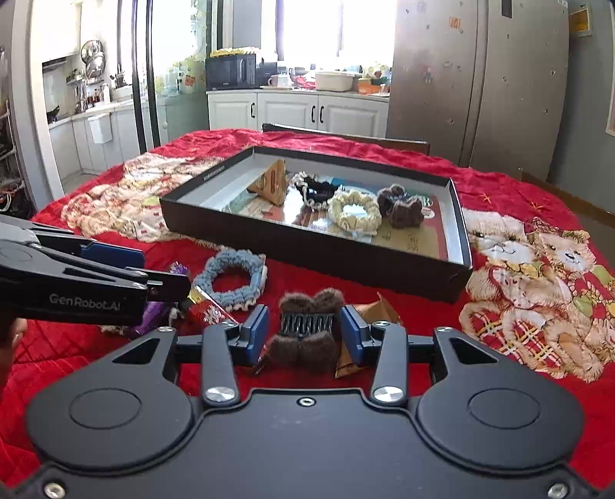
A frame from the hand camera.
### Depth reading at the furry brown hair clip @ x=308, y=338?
Roughly 14 centimetres.

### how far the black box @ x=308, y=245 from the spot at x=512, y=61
Roughly 141 centimetres.

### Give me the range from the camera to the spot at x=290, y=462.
Roughly 4 centimetres.

